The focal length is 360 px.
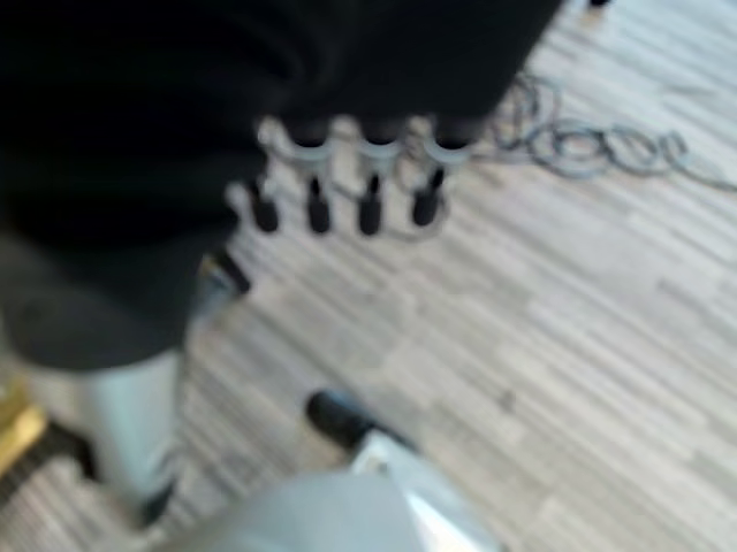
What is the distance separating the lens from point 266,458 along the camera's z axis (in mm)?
567

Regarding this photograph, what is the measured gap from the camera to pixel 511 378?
0.62 metres

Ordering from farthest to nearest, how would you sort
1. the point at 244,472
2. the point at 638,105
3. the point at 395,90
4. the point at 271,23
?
the point at 638,105 > the point at 244,472 > the point at 395,90 > the point at 271,23

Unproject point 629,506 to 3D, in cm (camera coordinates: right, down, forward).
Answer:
(41.9, 32.1, 55.1)

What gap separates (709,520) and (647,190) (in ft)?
2.06

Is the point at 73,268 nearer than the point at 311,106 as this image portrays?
Yes

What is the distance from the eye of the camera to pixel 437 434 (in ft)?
1.92

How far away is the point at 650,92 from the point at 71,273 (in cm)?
125.9

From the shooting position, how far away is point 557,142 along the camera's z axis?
0.83 m

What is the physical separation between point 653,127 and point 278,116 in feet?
3.67

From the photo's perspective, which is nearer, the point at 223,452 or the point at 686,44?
the point at 223,452

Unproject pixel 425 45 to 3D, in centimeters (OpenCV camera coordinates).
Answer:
(1.6, -5.5, 8.0)

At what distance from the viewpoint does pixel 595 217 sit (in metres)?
0.76

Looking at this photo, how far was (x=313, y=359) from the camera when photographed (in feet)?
2.06

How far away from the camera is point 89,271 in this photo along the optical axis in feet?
0.24

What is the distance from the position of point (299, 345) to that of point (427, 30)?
1.936 feet

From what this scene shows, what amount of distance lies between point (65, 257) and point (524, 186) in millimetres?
861

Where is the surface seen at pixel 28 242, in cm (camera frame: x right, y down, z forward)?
(-5.9, -1.0, 6.6)

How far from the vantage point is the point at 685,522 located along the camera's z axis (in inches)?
21.34

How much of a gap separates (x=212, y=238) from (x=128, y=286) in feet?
0.07

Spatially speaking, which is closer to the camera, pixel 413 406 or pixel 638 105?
pixel 413 406

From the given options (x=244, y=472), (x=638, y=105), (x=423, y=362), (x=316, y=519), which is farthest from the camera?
(x=638, y=105)

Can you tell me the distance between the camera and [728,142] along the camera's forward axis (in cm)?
85.1
